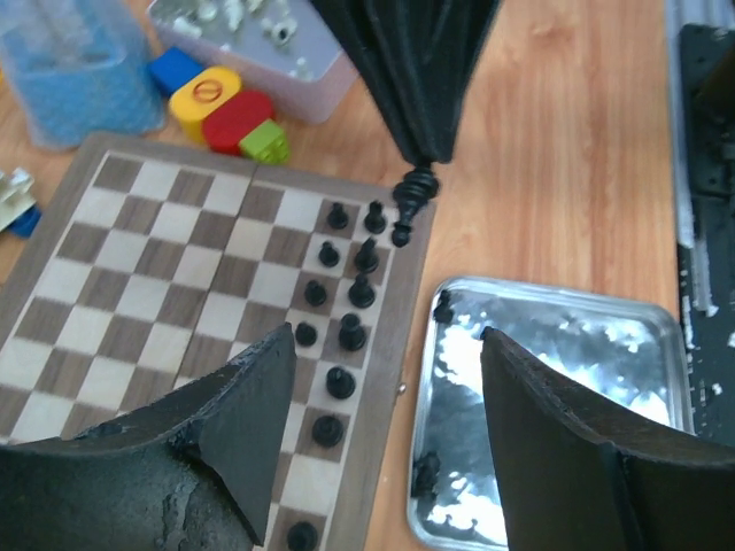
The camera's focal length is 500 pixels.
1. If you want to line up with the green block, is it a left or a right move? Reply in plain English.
Easy: left.
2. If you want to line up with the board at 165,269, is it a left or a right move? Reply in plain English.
Easy: left.
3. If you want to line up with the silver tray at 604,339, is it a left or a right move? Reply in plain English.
Easy: right.
